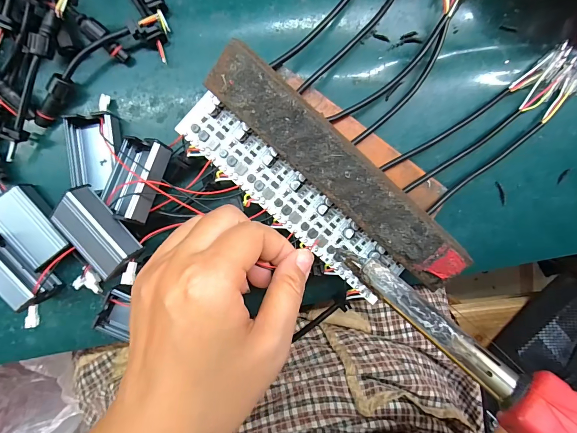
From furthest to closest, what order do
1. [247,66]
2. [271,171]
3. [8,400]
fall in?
[8,400] → [271,171] → [247,66]

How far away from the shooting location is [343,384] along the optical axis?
0.27 meters

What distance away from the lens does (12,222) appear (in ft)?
0.71

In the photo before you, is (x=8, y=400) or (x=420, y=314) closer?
(x=420, y=314)

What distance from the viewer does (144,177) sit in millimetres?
197

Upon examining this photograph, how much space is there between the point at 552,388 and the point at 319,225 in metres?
0.14

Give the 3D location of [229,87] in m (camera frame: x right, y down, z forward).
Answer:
(-0.034, -0.075, 0.188)

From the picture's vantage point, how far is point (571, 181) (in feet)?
0.77

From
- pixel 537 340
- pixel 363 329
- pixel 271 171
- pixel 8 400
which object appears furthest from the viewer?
pixel 8 400

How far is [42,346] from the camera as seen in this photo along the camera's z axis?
24.1cm

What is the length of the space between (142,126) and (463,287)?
1.06 meters

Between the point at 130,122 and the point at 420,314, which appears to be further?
the point at 130,122

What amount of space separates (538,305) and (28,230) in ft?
1.94

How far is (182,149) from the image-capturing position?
0.697ft

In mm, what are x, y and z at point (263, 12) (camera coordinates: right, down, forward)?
(-17, -142, 223)

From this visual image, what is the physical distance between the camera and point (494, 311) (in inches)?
18.47

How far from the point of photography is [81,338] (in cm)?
23.8

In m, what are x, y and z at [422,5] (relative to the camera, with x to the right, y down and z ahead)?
(0.097, -0.152, 0.226)

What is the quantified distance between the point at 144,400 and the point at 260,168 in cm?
13.8

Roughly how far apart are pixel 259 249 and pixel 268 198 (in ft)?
0.16

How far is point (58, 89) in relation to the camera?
0.21 metres

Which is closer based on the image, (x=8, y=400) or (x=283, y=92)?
(x=283, y=92)

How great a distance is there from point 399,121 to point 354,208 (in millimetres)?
83
